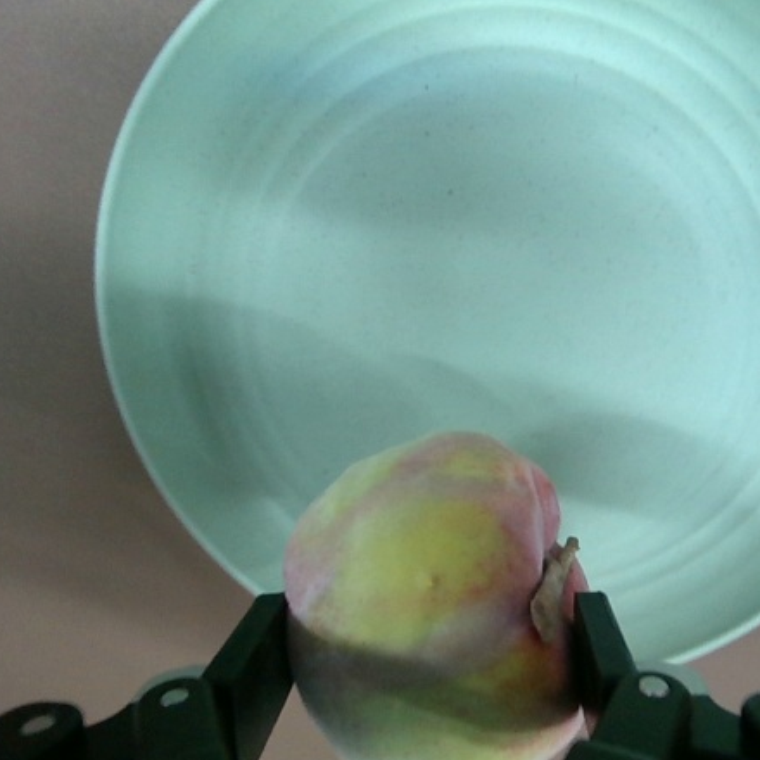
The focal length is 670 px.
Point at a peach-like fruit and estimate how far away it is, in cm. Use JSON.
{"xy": [432, 582], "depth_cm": 12.9}
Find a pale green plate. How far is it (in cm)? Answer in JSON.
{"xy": [605, 221], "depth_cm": 17.8}
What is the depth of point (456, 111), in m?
0.173
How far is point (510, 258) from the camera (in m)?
0.185
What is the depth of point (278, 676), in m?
0.144
